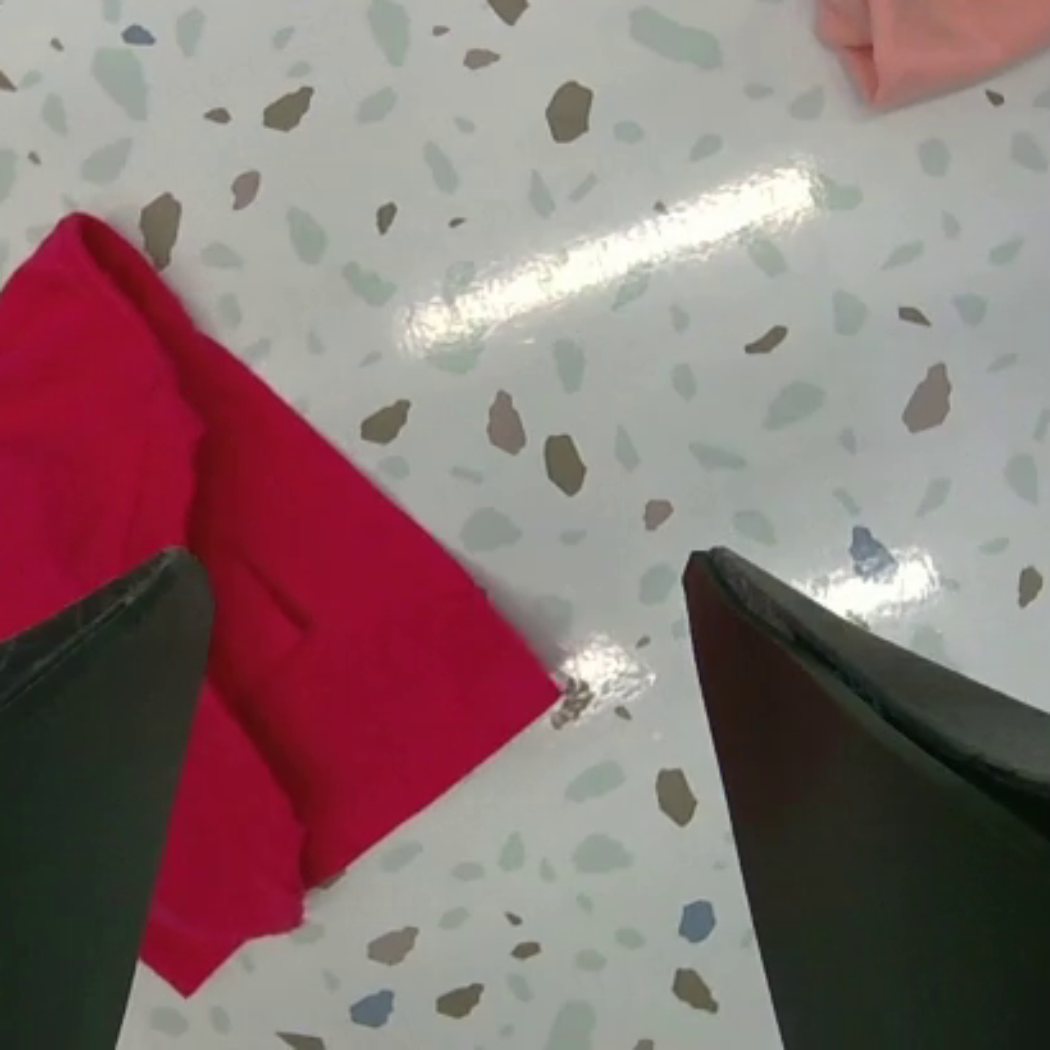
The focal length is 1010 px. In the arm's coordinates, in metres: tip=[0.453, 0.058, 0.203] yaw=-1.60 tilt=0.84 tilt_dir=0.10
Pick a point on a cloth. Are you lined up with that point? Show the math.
Cloth: pixel (93, 436)
Going straight down, the gripper lands at: (527, 481)
Gap right in the picture: about -0.142 m
Gap up in the picture: about 0.014 m
Picture right, in the arm's axes = (cos(yaw), sin(yaw)) = (cos(-1.60), sin(-1.60)) = (-0.029, -1.000)
Picture up, in the arm's axes = (-sin(yaw), cos(yaw)) = (1.000, -0.029)
Move = gap right * picture right + gap up * picture up = -0.142 * (-0.029, -1.000) + 0.014 * (1.000, -0.029) = (0.018, 0.142) m
Target = tip + move = (0.453, 0.058) + (0.018, 0.142) = (0.471, 0.200) m
Distance to move = sqrt(0.018^2 + 0.142^2) = 0.143 m
Lined up (within 0.02 m)? 0.143 >= 0.02, so no
